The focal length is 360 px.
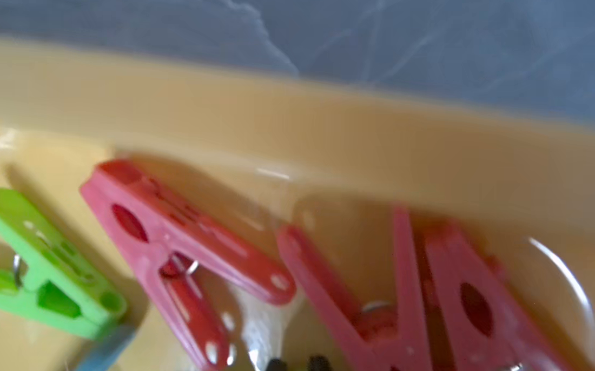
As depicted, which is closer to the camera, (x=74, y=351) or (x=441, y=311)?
(x=441, y=311)

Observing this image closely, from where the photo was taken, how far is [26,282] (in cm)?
9.9

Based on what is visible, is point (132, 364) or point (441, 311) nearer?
point (441, 311)

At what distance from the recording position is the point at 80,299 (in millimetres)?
98

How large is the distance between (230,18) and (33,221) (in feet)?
0.25

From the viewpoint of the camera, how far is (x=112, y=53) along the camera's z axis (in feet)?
0.31

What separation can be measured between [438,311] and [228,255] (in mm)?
49

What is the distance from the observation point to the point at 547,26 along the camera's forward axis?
0.251 feet

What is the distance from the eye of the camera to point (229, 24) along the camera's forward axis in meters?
0.09

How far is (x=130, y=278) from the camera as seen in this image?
0.334ft

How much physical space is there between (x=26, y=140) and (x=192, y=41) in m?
0.06

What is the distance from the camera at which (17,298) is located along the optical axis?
0.10 metres

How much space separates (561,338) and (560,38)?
6.2 centimetres

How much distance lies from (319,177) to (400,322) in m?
0.04

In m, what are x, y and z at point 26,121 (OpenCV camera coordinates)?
(-0.077, -0.017, 0.100)

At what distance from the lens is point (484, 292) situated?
3.06 inches

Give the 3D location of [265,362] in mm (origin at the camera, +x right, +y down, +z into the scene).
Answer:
(-8, 44, 99)

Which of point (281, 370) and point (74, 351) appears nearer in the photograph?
point (281, 370)

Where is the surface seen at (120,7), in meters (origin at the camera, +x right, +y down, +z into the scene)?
(-0.046, -0.043, 0.091)

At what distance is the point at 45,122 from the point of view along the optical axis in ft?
0.33

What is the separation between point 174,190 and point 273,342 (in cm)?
4.6
